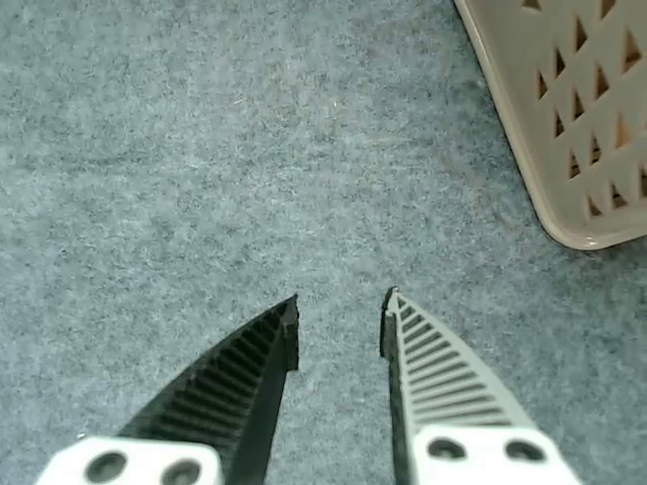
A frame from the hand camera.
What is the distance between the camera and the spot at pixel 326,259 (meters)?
0.197 m
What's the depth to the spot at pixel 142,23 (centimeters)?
23.0 cm
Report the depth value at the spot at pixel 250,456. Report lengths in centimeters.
8.9 cm
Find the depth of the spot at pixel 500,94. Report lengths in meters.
0.201 m
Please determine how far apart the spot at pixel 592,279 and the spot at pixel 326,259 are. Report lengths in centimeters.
10.9 cm
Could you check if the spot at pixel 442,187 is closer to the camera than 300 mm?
Yes
